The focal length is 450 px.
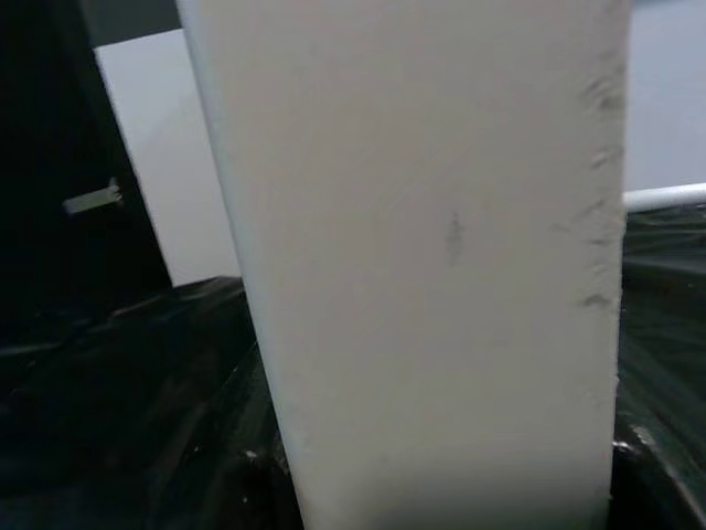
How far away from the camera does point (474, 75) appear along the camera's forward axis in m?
0.049

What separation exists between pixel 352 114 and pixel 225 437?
4.6 centimetres

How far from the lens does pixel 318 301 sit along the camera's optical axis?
0.053 meters

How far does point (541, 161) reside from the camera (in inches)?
2.00

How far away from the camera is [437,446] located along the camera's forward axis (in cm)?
5.7

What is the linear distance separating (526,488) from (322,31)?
6.1 cm

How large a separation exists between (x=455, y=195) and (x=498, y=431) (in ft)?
0.098

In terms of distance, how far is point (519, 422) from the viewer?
0.056m

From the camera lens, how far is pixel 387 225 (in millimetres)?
52

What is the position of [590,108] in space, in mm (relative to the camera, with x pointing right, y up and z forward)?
(26, 17, 50)

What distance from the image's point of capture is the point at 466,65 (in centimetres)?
4.9

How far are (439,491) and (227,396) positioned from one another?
0.033 m

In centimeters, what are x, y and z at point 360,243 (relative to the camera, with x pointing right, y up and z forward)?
(0.0, 0.2, 5.2)

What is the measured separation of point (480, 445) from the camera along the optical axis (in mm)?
57

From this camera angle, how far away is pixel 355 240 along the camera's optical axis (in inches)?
2.04

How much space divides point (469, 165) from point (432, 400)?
0.029 metres

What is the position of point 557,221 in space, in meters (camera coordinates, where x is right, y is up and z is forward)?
(0.023, 0.005, 0.052)

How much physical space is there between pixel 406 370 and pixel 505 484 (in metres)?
0.021
